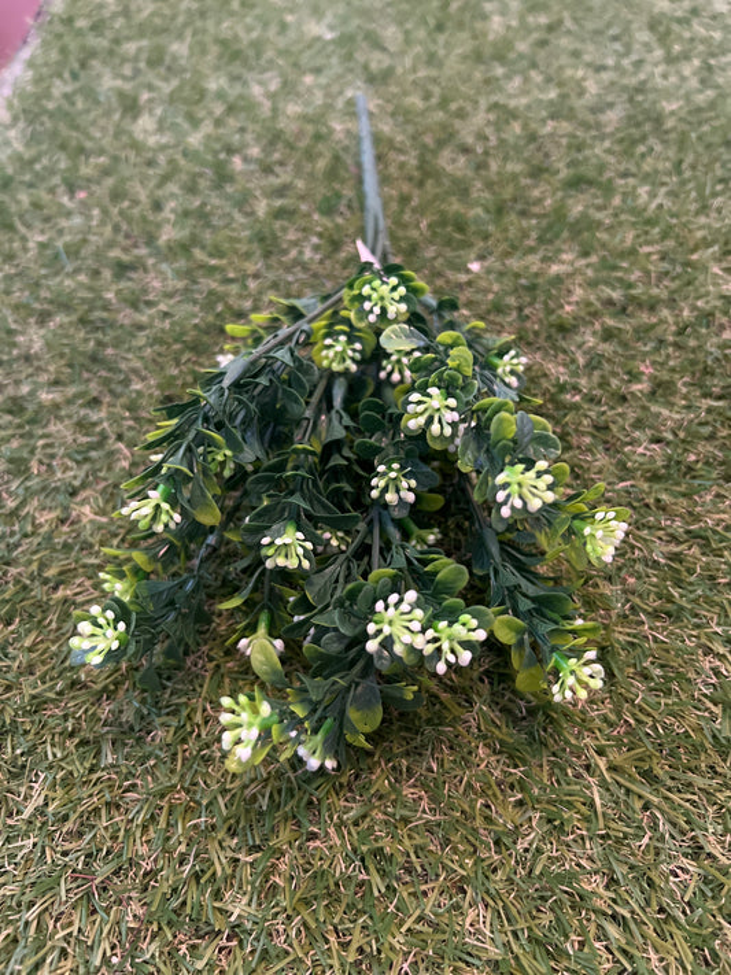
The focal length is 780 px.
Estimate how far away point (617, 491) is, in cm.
36.3
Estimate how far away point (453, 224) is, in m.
0.45
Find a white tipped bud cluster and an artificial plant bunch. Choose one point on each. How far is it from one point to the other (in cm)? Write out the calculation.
White tipped bud cluster: pixel (244, 724), depth ≈ 23.6 cm
Artificial plant bunch: pixel (355, 523), depth ≈ 28.0 cm
Gap across the image ≈ 6.7 cm
Depth gap = 28.0 - 23.6 = 4.4 cm
Straight-line distance = √(gap across the image² + depth gap²) = √(6.7² + 4.4²) = 8.0 cm
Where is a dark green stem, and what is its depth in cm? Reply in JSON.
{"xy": [370, 188], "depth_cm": 44.9}
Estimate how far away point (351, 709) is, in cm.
26.1
